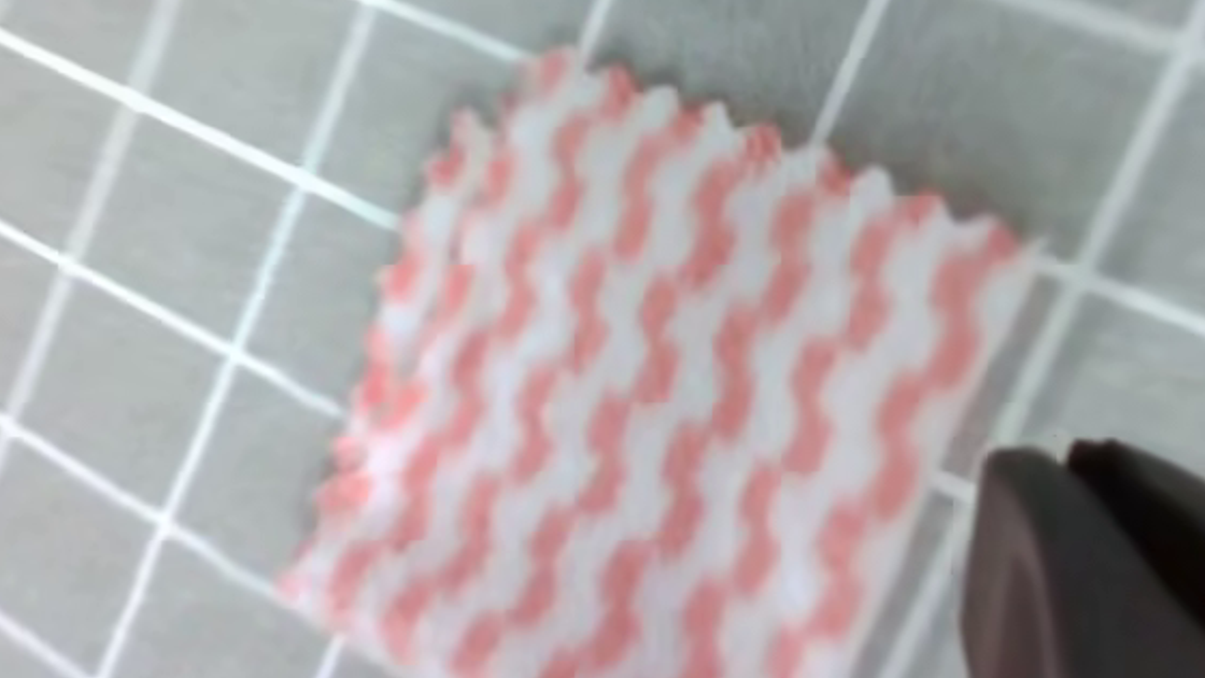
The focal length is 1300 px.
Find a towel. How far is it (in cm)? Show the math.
Position in the image: (661, 427)
Edges: (372, 320), (904, 545)
Span in the image = sqrt((904 - 372)**2 + (545 - 320)**2) = 578 px
Actual span ~ 10.9 cm
Distance = focal length * actual span / span in the image = 1300 * 10.9 / 578 = 24.5 cm
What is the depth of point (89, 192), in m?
0.291
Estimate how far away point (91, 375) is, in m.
0.287
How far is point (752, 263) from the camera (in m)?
0.229
